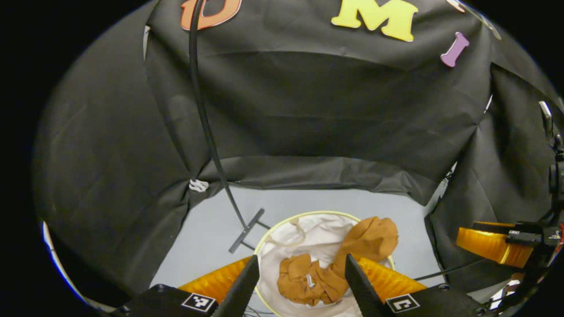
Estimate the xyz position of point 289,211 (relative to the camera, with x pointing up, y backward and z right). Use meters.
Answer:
(-0.344, -1.010, 0.039)

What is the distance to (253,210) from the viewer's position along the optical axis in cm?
103.1

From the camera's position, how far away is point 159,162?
793 millimetres

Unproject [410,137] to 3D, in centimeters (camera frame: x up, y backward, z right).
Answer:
(13.7, -72.5, 61.3)

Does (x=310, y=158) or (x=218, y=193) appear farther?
(x=218, y=193)

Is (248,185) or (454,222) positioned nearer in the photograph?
(454,222)

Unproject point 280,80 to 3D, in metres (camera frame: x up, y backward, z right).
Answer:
(0.334, -0.627, -0.015)

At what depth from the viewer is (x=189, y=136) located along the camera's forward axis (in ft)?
2.721

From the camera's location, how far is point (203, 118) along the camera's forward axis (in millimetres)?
391

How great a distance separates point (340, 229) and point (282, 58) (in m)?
0.657

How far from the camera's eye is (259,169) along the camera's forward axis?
1.018 meters

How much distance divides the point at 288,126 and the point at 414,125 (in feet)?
1.924

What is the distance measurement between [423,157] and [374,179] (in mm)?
341

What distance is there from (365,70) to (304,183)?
774 millimetres

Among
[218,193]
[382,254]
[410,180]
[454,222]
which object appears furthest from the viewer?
[218,193]

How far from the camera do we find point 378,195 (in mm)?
1018

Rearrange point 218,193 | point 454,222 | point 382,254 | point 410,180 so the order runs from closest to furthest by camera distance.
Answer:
point 382,254 < point 454,222 < point 410,180 < point 218,193

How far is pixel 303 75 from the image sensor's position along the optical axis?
1.986 ft

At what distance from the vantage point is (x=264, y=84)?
2.116ft

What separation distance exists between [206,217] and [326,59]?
3.656 ft

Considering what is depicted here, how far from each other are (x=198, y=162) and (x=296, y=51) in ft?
2.591

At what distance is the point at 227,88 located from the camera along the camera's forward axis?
660 millimetres

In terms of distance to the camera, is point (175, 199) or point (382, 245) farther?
point (175, 199)
